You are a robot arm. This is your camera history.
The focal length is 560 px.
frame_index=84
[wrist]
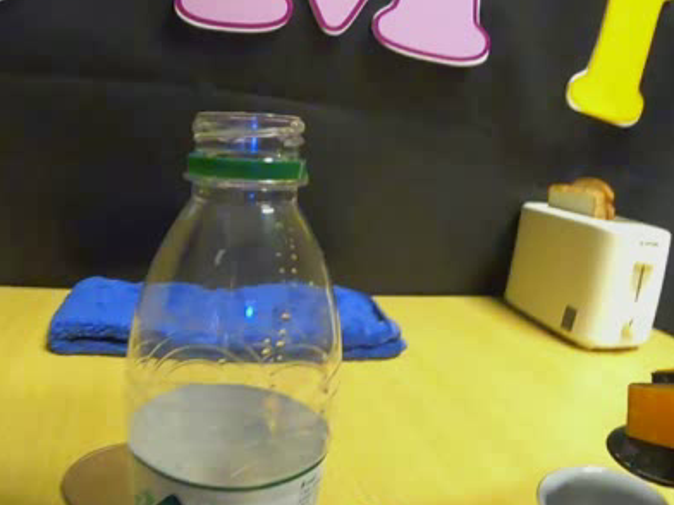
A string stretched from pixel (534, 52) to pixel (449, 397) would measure 48 cm.
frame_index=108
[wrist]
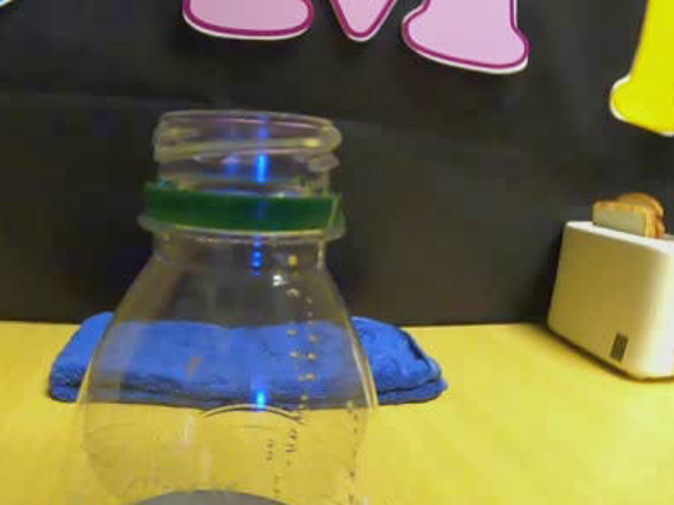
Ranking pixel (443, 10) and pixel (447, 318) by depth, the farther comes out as pixel (447, 318).
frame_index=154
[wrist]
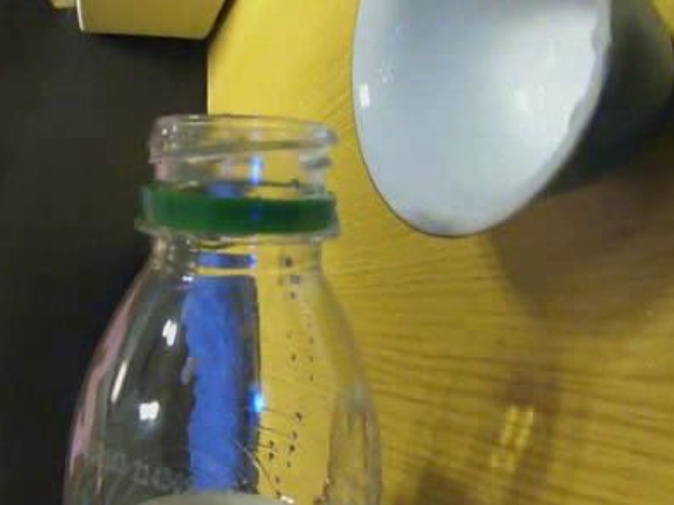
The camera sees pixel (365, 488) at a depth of 9 cm.
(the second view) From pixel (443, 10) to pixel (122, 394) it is 52 cm.
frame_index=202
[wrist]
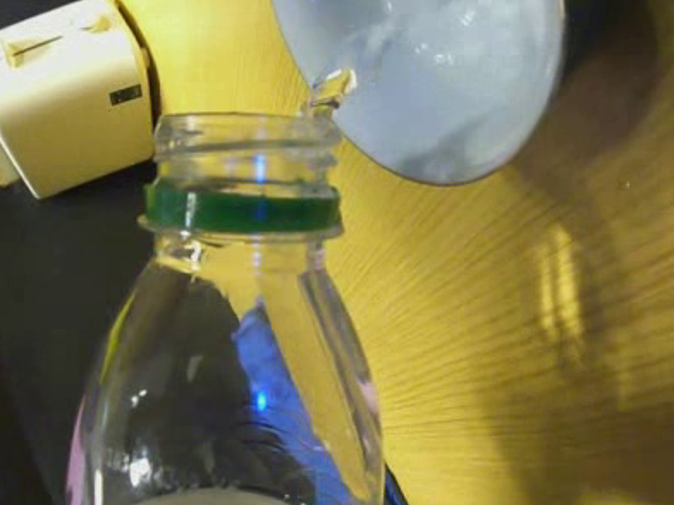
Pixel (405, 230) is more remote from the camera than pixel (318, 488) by 16 cm.
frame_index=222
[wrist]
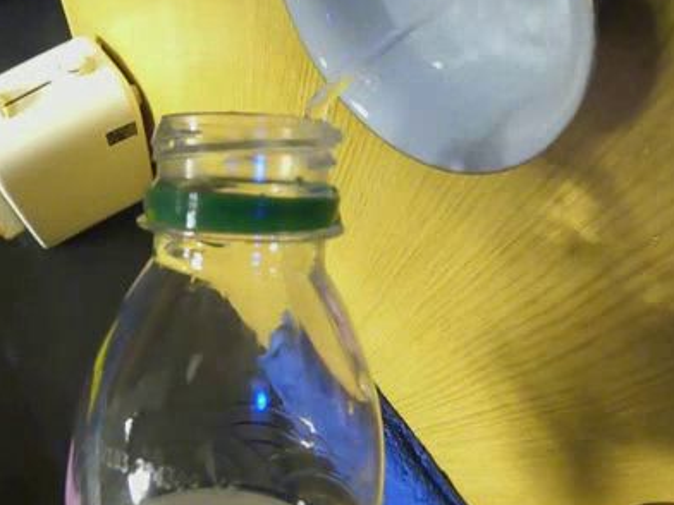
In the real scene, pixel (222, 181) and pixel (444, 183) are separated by 15 cm, point to point.
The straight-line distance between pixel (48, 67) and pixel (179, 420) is 51 cm.
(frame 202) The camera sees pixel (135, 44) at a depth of 45 cm.
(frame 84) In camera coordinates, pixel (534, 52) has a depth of 63 cm.
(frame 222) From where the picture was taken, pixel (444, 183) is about 23 cm away.
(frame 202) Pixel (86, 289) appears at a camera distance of 51 cm.
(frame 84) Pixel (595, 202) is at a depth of 67 cm.
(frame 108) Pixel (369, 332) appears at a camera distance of 53 cm.
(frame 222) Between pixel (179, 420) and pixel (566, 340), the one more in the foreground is pixel (179, 420).
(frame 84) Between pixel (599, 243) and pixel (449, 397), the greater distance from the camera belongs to pixel (599, 243).
